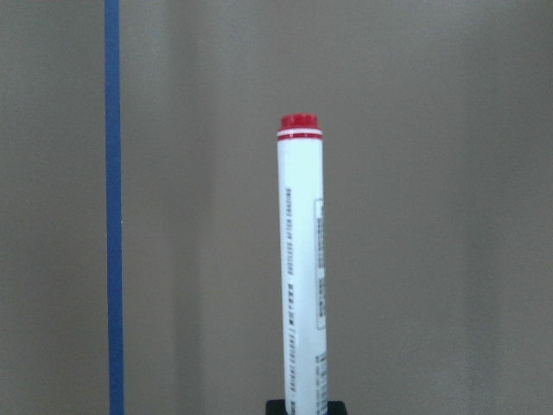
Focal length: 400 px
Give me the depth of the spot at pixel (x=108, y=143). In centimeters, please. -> 26.8 cm.
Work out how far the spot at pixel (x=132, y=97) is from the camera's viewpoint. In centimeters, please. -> 26.7 cm.
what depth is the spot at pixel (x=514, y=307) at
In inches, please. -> 10.7 in.
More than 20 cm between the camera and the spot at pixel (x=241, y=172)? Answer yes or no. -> Yes.
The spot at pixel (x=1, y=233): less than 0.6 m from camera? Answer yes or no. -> Yes.
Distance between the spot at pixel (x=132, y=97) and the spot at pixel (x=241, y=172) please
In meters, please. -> 0.088 m.
